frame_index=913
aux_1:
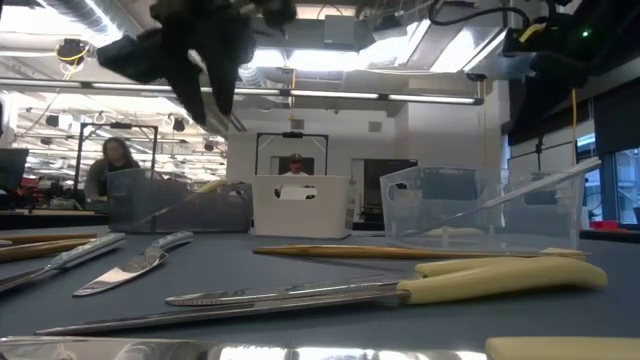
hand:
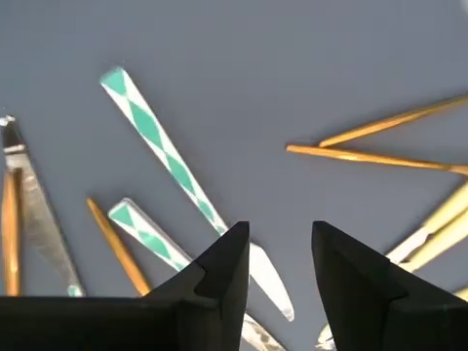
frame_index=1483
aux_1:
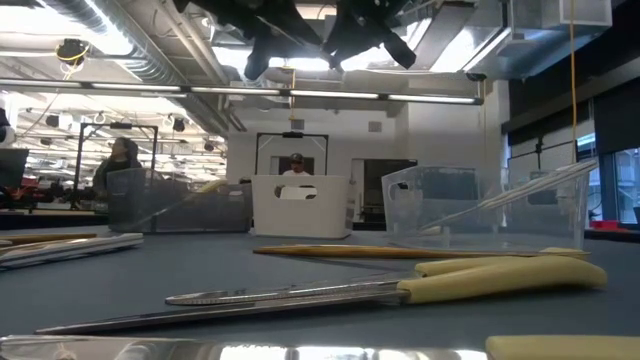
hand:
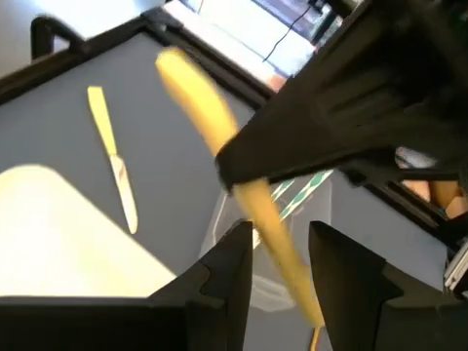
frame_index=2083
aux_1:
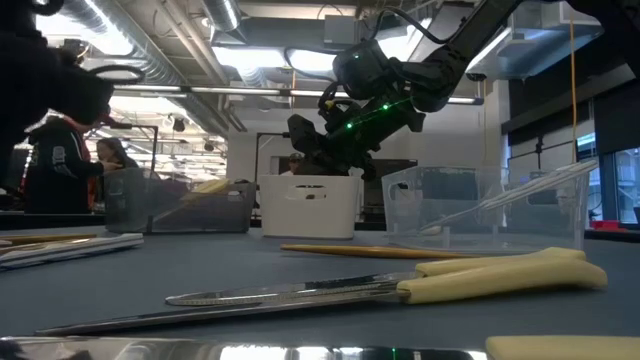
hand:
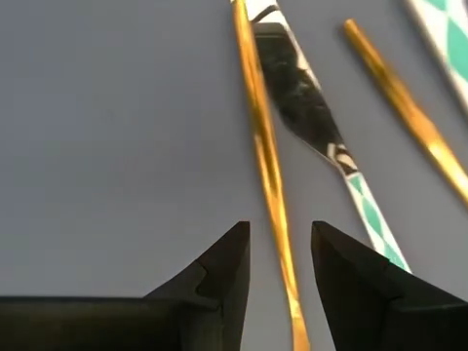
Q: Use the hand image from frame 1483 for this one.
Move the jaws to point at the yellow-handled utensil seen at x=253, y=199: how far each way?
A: 0.9 cm to the left, 1.3 cm up
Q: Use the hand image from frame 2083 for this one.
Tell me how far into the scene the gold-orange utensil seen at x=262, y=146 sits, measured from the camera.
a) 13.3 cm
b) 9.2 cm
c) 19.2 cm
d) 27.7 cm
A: a) 13.3 cm
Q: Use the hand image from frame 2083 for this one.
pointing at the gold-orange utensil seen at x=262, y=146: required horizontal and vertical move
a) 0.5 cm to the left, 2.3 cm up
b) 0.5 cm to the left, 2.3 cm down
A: a) 0.5 cm to the left, 2.3 cm up
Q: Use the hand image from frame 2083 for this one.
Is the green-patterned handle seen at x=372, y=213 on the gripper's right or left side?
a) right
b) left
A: a) right
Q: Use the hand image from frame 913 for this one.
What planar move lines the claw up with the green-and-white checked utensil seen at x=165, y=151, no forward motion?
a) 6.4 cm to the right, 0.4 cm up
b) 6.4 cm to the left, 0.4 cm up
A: b) 6.4 cm to the left, 0.4 cm up
